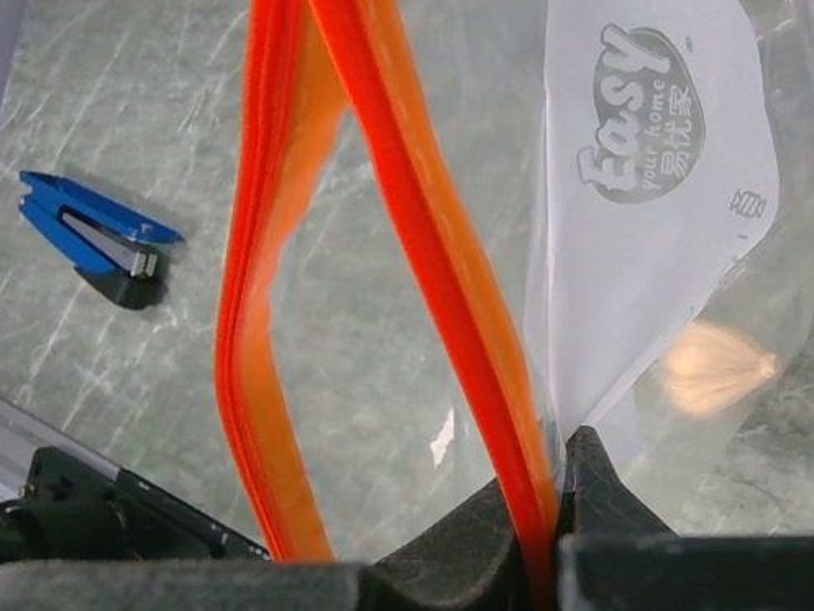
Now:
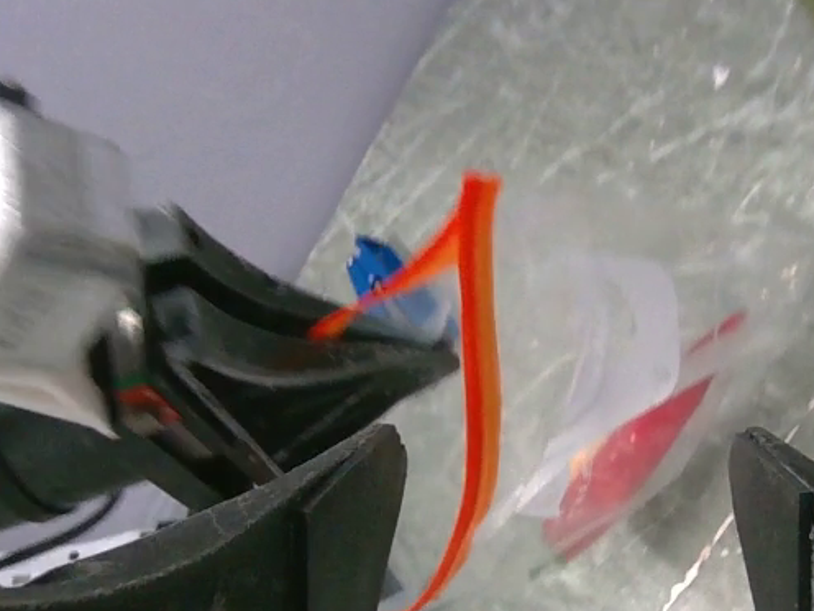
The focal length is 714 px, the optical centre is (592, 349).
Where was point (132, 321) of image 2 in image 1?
out of view
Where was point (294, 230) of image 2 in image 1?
out of view
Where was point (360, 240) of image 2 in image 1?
[26, 175]
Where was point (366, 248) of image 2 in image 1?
[37, 181]
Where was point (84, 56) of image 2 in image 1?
out of view
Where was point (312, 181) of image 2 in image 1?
out of view
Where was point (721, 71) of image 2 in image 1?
out of view
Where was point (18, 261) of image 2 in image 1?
moved
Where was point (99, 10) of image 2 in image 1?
out of view
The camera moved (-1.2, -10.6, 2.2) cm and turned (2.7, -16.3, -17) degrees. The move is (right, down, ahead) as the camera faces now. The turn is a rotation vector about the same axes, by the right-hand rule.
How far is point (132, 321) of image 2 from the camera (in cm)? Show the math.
Same point in image 1: out of view, so can't triangulate
Depth ≈ 18.6 cm
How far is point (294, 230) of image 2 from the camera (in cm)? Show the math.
Same point in image 1: out of view, so can't triangulate
Depth ≈ 70.7 cm
